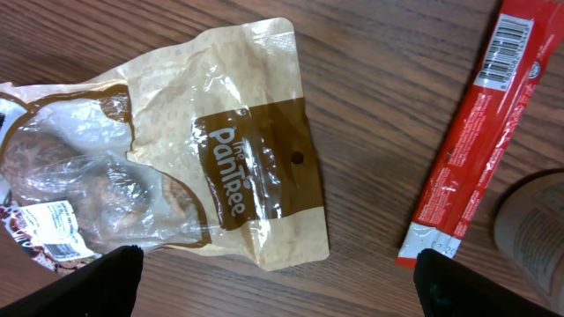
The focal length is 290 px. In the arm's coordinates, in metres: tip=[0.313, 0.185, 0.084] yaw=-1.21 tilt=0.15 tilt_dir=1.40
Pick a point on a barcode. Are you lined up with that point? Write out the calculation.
Barcode: pixel (512, 33)
Spot straight below the gripper: (297, 170)
Error right in the image ≈ 0.100 m
Error up in the image ≈ 0.075 m
Image right, in the arm's axes = (cos(yaw), sin(yaw)) = (cos(-1.21), sin(-1.21)) = (0.353, -0.936)
Image up, in the arm's axes = (-sin(yaw), cos(yaw)) = (0.936, 0.353)
Move = error right * image right + error up * image up = 0.100 * (0.353, -0.936) + 0.075 * (0.936, 0.353) = (0.105, -0.067) m
Goal = tip + move = (0.313, 0.185) + (0.105, -0.067) = (0.418, 0.118) m
Distance to move = sqrt(0.105^2 + (-0.067)^2) = 0.125 m
Lined up (within 0.02 m)? 0.125 >= 0.02, so no
